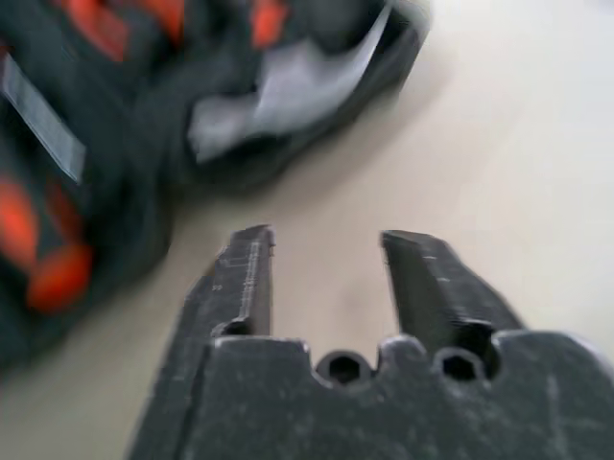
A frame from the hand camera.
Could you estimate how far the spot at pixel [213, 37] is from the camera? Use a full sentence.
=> Seen from the camera, the spot at pixel [213, 37] lies at a depth of 18.0 centimetres.
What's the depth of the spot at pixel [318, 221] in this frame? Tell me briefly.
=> The depth of the spot at pixel [318, 221] is 16.3 centimetres.
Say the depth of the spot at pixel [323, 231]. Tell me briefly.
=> The spot at pixel [323, 231] sits 16.1 centimetres from the camera.
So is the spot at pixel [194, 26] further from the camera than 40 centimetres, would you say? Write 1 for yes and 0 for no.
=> 0
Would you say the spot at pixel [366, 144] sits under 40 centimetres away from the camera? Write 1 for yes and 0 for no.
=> 1
